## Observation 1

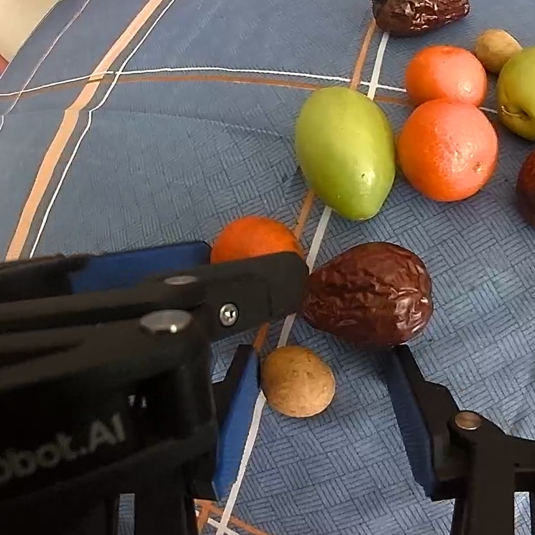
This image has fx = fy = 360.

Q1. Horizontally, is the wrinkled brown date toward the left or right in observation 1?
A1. right

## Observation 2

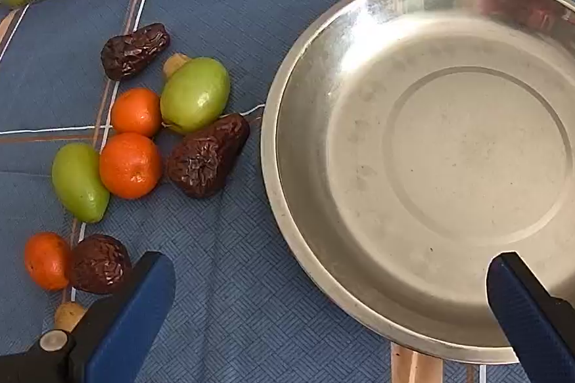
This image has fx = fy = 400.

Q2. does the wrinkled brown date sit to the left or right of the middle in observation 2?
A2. left

